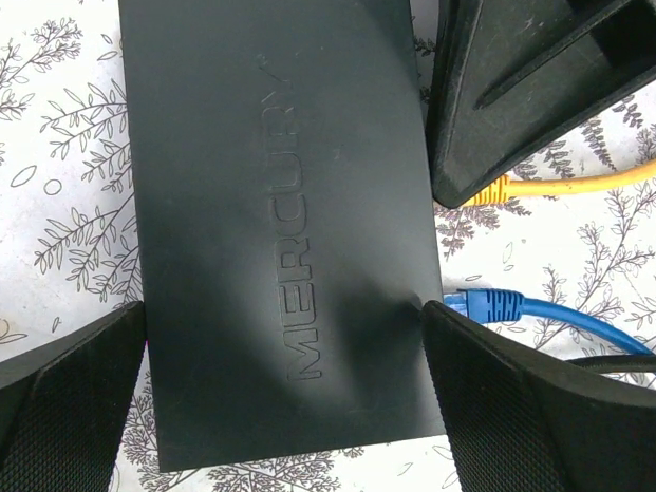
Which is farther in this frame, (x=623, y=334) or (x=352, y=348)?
(x=623, y=334)

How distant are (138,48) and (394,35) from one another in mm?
87

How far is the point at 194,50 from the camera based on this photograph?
149 millimetres

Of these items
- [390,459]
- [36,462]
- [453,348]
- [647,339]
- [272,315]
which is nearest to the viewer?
[36,462]

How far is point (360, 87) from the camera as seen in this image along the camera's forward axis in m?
0.16

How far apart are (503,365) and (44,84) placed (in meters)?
0.18

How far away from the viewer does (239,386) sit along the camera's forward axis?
0.15 metres

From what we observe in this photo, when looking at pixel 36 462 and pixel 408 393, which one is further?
pixel 408 393

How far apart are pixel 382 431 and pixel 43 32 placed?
0.19 m

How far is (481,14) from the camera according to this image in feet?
0.47

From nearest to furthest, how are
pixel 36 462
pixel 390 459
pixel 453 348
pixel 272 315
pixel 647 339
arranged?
pixel 36 462
pixel 453 348
pixel 272 315
pixel 390 459
pixel 647 339

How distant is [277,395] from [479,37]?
0.13 meters

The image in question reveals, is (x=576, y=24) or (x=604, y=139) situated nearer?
(x=576, y=24)

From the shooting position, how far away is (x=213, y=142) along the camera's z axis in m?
0.15

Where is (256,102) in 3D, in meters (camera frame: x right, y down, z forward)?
(-0.024, -0.048, 0.151)

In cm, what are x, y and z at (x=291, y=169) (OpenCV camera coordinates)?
(-1.3, -2.6, 15.2)

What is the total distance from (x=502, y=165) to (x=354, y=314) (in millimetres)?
71

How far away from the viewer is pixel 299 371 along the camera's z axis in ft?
0.49

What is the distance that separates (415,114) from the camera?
0.526 ft

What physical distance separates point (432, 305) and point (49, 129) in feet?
0.50

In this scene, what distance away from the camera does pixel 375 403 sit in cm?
15.3

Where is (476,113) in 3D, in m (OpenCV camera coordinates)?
(0.048, -0.043, 0.152)

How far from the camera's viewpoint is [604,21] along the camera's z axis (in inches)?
5.55
